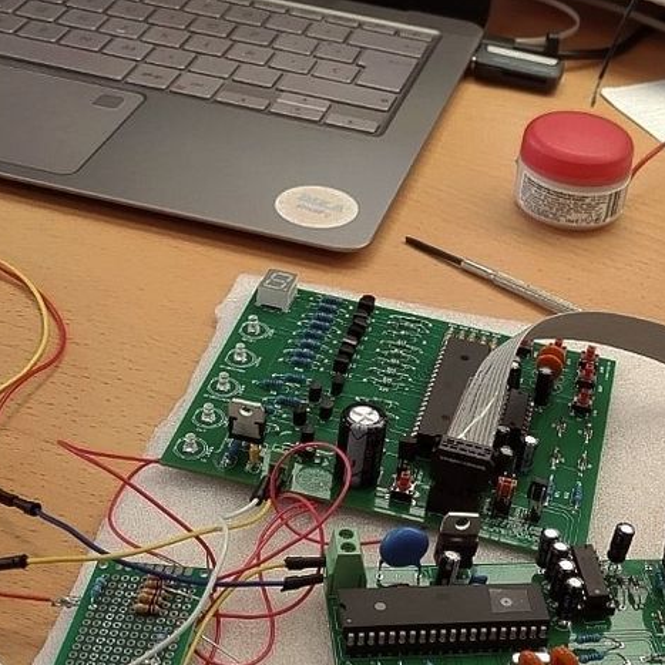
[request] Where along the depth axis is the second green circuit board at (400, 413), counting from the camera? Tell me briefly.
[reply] Somewhere near 49.1 centimeters.
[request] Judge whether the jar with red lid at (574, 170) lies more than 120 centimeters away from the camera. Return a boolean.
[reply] false
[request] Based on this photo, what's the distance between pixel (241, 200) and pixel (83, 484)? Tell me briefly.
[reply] About 13.3 centimeters.
